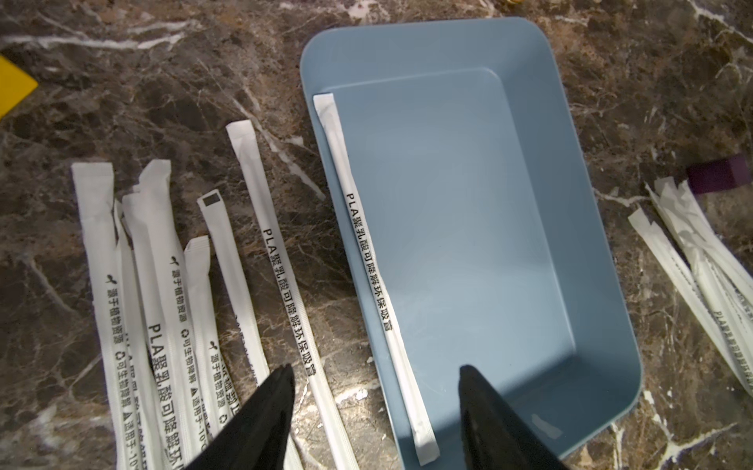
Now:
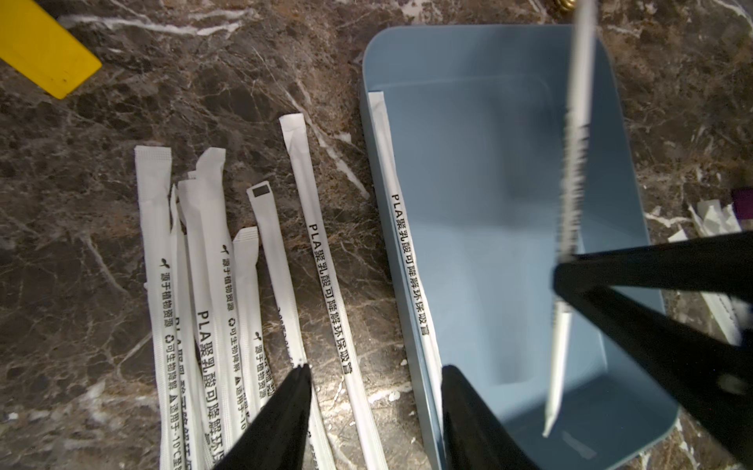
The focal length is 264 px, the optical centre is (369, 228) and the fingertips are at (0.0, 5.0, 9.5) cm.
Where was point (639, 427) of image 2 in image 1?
[605, 400]
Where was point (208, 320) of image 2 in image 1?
[160, 334]
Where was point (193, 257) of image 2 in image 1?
[142, 271]
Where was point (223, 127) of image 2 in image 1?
[169, 139]
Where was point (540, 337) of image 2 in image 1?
[505, 324]
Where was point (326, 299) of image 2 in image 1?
[285, 303]
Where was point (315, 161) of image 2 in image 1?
[267, 167]
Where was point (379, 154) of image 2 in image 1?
[330, 156]
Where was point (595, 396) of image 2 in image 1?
[563, 377]
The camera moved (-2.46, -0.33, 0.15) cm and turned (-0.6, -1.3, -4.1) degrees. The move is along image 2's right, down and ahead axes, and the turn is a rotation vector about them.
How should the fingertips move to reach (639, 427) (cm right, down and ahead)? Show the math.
Same point in image 1: (605, 400)
Lens distortion: small
With the camera's turn undone = (605, 400) rotated by (0.6, 1.3, 4.1) degrees = (601, 416)
Parallax in x = 601 − 639 = -38 px
Pixels from centre = 601 − 369 = 232 px
Depth = (focal length × move right − pixels from centre × move ahead) / parallax = (264 × (-2.46) − 232 × 0.15) / (-38) = (-649.44 − 34.8) / (-38) = -684.24 / (-38) = 18.0 cm
Right of the camera ≈ 18.4 cm
Down from the camera ≈ 12.8 cm
From the fingertips = (right, down, depth) − fingertips = (18.4, 12.8, 18.0) − (0.0, 5.0, 9.5) = (18.4, 7.8, 8.5) cm
Would the fingertips close on that exact spot? no
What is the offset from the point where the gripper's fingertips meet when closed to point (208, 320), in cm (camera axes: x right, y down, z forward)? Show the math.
Same point in image 1: (160, 334)
Lens distortion: small
With the camera's turn undone = (160, 334) rotated by (0.6, 1.3, 4.1) degrees = (164, 314)
Parallax in x = 164 − 208 = -44 px
Pixels from centre = 164 − 369 = -205 px
Depth = (focal length × move right − pixels from centre × move ahead) / parallax = (264 × (-2.46) − (-205) × 0.15) / (-44) = (-649.44 − (-30.75)) / (-44) = -618.69 / (-44) = 14.1 cm
Right of the camera ≈ -8.7 cm
Down from the camera ≈ 4.6 cm
From the fingertips = (right, down, depth) − fingertips = (-8.7, 4.6, 14.1) − (0.0, 5.0, 9.5) = (-8.7, -0.4, 4.6) cm
Would the fingertips close on that exact spot? no
